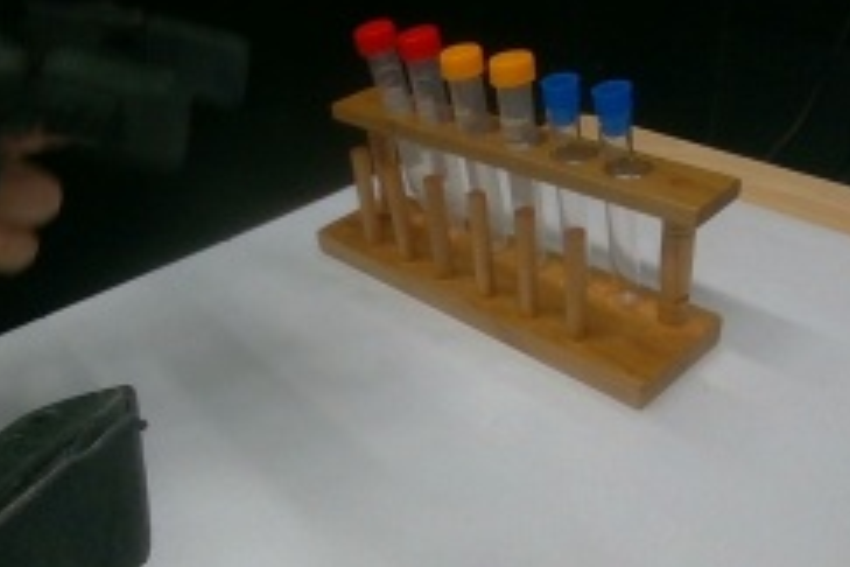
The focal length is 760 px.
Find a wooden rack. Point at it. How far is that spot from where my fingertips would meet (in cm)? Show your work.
Where the fingertips would meet: at (492, 432), depth ~ 11.2 cm
Wooden rack: at (540, 302), depth ~ 38.6 cm
Forward = object depth - fingertip depth = 38.6 - 11.2 = 27.4 cm
Right of the fingertips ~ 4.7 cm
Down from the fingertips ~ -4.5 cm
Distance = sqrt(forward**2 + right**2 + down**2) = sqrt(27.4**2 + 4.7**2 + (-4.5)**2) = 28.2 cm
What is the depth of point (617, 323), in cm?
36.7
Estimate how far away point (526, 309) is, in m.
0.38
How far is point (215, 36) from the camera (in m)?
0.30
